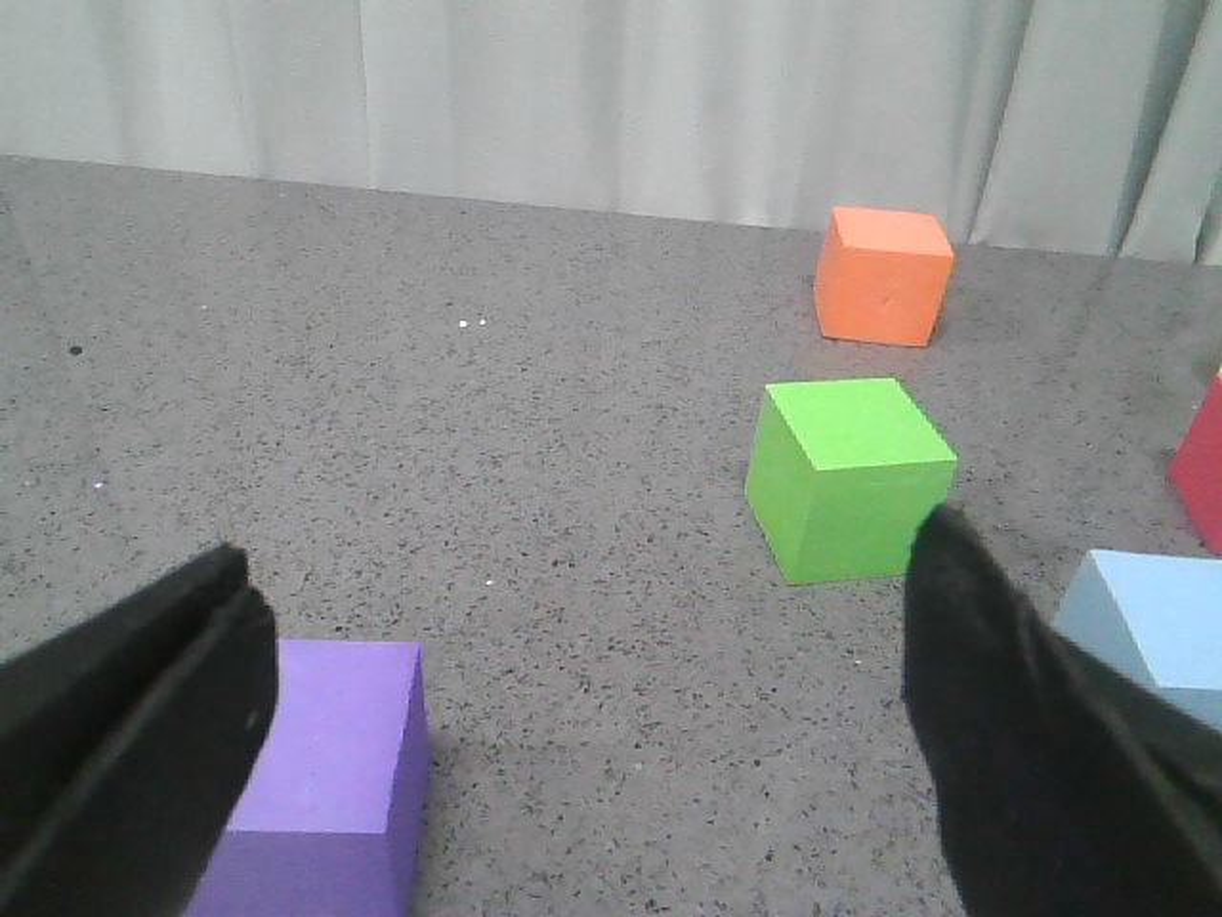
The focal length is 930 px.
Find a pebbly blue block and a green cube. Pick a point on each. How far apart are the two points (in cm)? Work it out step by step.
Pebbly blue block: at (1142, 612), depth ≈ 30.9 cm
Green cube: at (850, 467), depth ≈ 35.9 cm
Offset in the image plane ≈ 9.3 cm
Depth offset = 35.9 − 30.9 = 5.0 cm
Total distance = √(offset in the image plane² + depth offset²) = √(9.3² + 5.0²) = 10.6 cm
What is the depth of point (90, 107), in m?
0.684
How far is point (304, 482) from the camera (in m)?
0.423
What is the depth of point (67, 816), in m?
0.067
